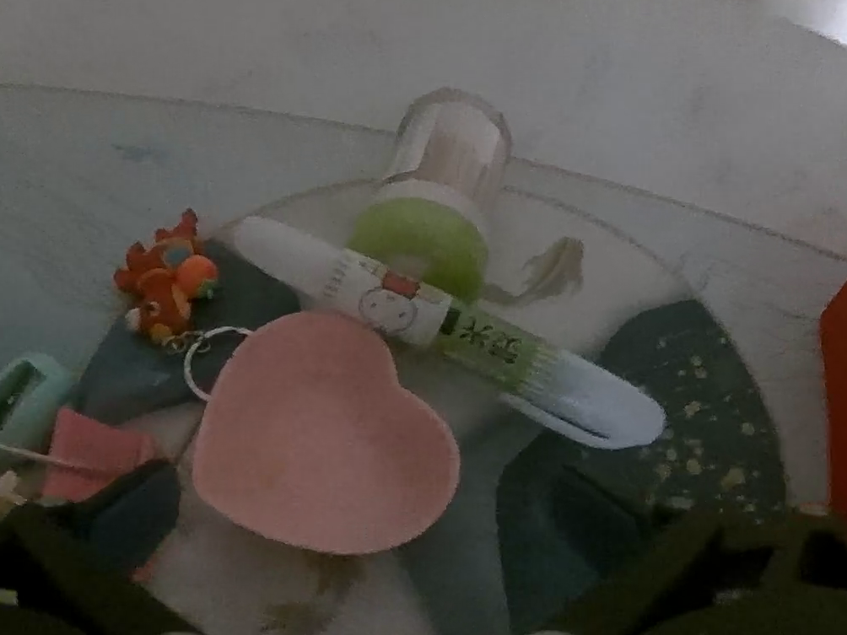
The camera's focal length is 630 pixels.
- the glossy pink heart dish how wide
- 7.2cm
- From where this photo was taken, how far away is the glossy pink heart dish?
- 16.6cm
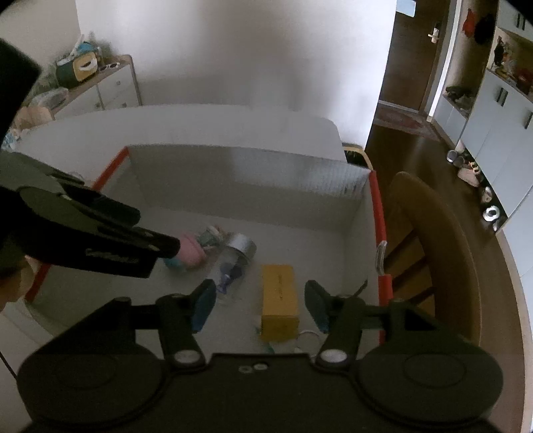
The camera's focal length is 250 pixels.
- the yellow box how wide
- 2.8cm
- From where this photo was taken, how far away is the yellow box?
- 18.9cm
